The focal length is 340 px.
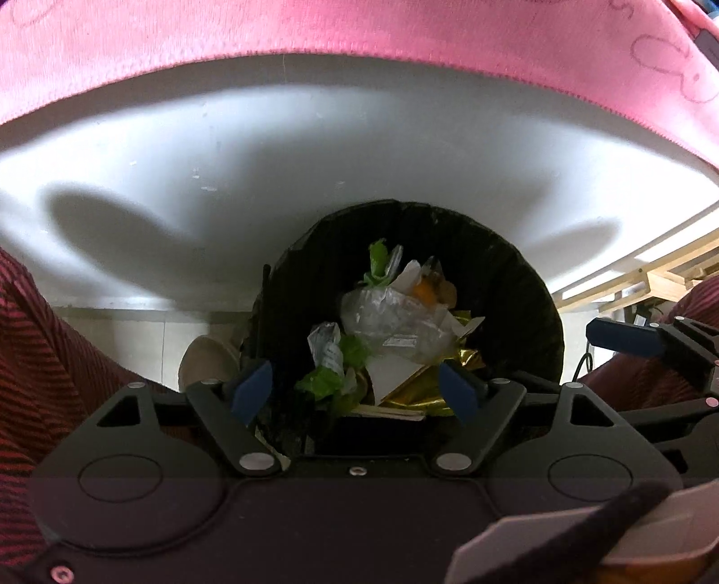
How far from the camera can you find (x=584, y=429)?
60 mm

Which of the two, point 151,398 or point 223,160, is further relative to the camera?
point 223,160

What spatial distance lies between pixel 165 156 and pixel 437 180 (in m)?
0.219

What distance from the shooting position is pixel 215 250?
36.6cm

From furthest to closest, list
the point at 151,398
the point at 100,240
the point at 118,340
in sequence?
the point at 118,340 → the point at 100,240 → the point at 151,398

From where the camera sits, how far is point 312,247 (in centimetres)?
28.2

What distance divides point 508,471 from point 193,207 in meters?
0.309

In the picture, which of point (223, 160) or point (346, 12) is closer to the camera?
point (346, 12)

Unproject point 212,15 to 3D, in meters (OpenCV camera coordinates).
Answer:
(-0.051, -0.095, 0.082)

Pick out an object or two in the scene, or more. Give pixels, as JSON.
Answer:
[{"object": "light shoe", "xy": [205, 360]}]

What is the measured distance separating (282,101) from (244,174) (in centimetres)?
8.2

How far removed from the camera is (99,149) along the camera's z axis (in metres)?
0.186

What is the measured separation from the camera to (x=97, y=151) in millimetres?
187

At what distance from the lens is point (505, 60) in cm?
10.5

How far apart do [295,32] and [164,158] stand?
0.564 ft

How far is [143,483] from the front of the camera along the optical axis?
0.045 metres

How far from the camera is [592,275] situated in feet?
1.716

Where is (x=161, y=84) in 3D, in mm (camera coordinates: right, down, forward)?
(-115, -118, 150)
